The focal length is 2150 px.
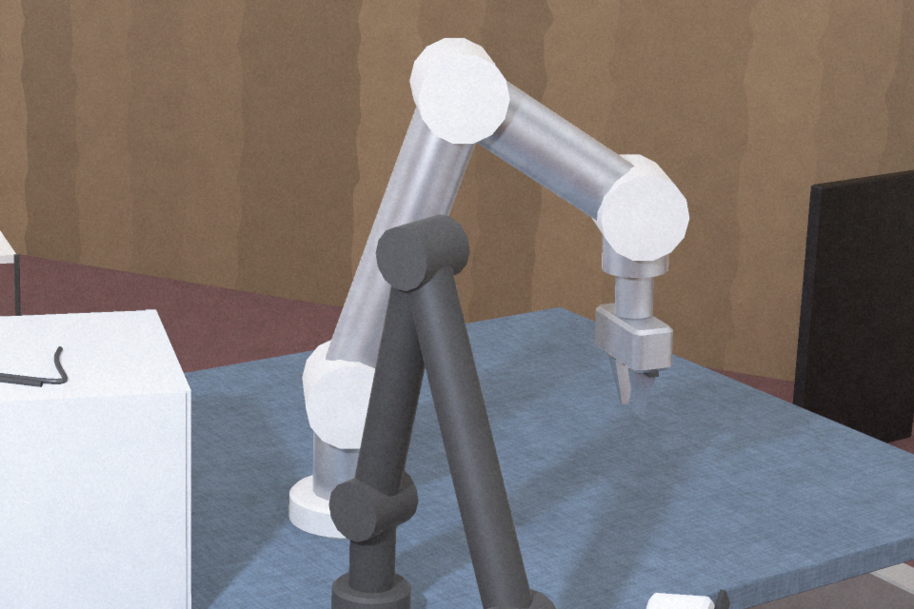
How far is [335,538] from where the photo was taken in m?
2.337

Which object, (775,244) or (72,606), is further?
(775,244)

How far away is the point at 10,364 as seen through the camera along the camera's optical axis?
2.105m

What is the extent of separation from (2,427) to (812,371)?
9.431ft

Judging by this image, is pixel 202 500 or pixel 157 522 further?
pixel 202 500

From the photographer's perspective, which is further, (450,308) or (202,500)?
(202,500)

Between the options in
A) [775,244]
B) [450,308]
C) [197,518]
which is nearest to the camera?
[450,308]

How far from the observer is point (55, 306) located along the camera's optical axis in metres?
5.611

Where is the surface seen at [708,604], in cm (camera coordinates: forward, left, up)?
(190.4, -22.3, -26.6)

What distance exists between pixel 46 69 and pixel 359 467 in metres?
4.013

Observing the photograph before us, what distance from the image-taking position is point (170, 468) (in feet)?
6.768

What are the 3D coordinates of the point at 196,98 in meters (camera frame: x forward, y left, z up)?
(5.718, 0.693, 0.548)

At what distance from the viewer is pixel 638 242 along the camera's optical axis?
2288 mm

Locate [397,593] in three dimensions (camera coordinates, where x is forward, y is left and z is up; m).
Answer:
(2.128, 0.059, -0.286)

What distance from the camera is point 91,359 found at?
2130 millimetres

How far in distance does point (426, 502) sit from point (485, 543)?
0.487 meters

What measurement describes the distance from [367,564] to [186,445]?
21.7cm

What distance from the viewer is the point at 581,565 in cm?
229.6

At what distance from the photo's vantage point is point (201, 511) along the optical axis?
2404 mm

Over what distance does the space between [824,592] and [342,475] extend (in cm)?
128.5

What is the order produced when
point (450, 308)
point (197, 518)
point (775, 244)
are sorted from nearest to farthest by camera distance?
point (450, 308)
point (197, 518)
point (775, 244)

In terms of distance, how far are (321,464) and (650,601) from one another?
1.787 feet

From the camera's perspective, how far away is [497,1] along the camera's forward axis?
5.296 metres
